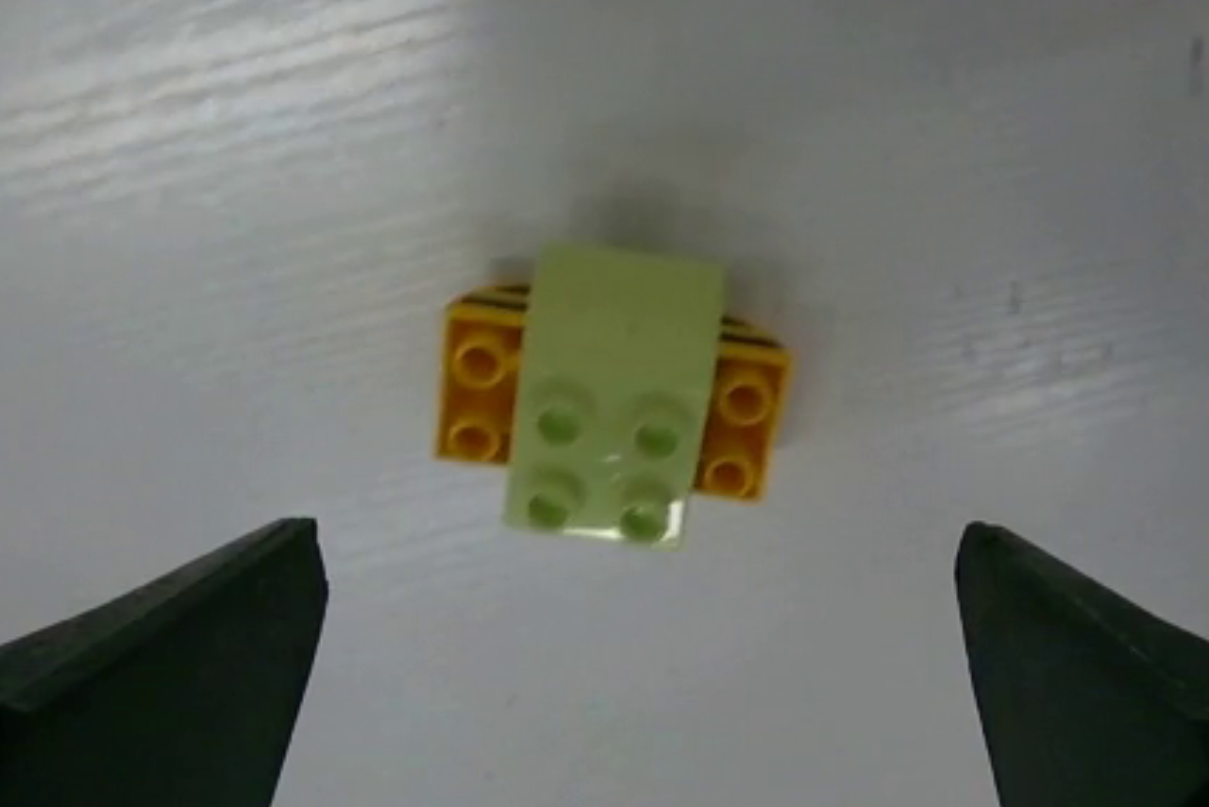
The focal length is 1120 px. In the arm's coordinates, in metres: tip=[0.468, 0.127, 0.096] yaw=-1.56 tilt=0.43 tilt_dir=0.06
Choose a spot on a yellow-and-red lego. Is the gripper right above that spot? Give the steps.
Yellow-and-red lego: pixel (479, 358)
Where the gripper would land: (651, 418)
Gap right in the image ≈ -0.031 m
Gap up in the image ≈ 0.004 m
Image right, in the arm's axes = (cos(yaw), sin(yaw)) = (cos(-1.56), sin(-1.56)) = (0.011, -1.000)
Image up, in the arm's axes = (-sin(yaw), cos(yaw)) = (1.000, 0.011)
Move = gap right · image right + gap up · image up = -0.031 · (0.011, -1.000) + 0.004 · (1.000, 0.011) = (0.004, 0.031) m
Goal = tip + move = (0.468, 0.127) + (0.004, 0.031) = (0.472, 0.158) m
Distance to move = √(0.004² + 0.031²) = 0.031 m
Lined up (within 0.02 m)? 0.031 ≥ 0.02, so no
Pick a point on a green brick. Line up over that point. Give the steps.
Green brick: pixel (618, 344)
Where the gripper would land: (651, 418)
Gap right in the image ≈ -0.005 m
Gap up in the image ≈ 0.013 m
Image right, in the arm's axes = (cos(yaw), sin(yaw)) = (cos(-1.56), sin(-1.56)) = (0.011, -1.000)
Image up, in the arm's axes = (-sin(yaw), cos(yaw)) = (1.000, 0.011)
Move = gap right · image right + gap up · image up = -0.005 · (0.011, -1.000) + 0.013 · (1.000, 0.011) = (0.013, 0.005) m
Goal = tip + move = (0.468, 0.127) + (0.013, 0.005) = (0.481, 0.132) m
Distance to move = √(0.013² + 0.005²) = 0.014 m
Lined up before moving (within 0.02 m)? 0.014 < 0.02, so yes
